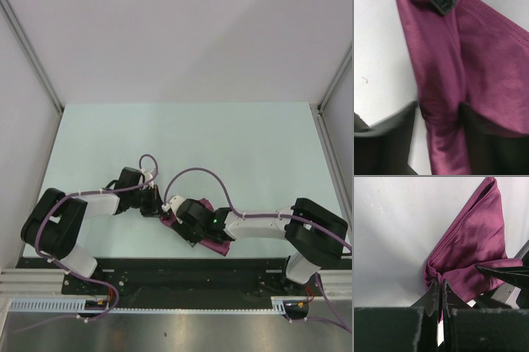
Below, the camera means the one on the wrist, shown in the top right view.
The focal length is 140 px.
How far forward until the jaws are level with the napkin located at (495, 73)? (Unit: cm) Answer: Approximately 2.4 cm
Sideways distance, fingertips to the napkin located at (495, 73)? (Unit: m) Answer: Right 0.062 m
